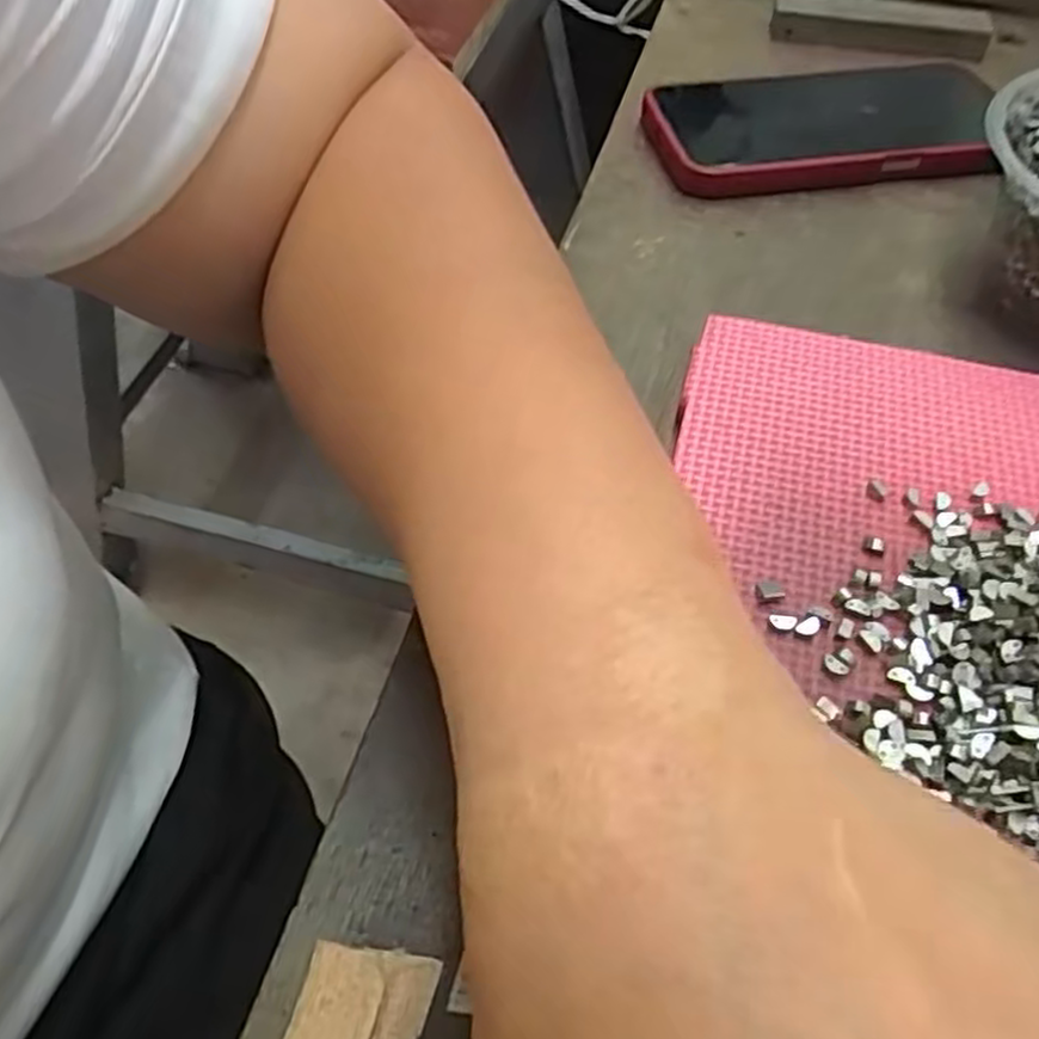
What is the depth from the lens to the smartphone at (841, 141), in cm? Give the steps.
Opposite edges: (642, 132), (990, 102)
Physical size across the line of sight ≈ 16.3 cm
Size in pixels = √((990 − 642)² + (132 − 102)²) = 349 px
Focal length ≈ 870 px
Depth = focal length × physical size ÷ size in pixels = 870 × 16.3 ÷ 349 = 40.6 cm
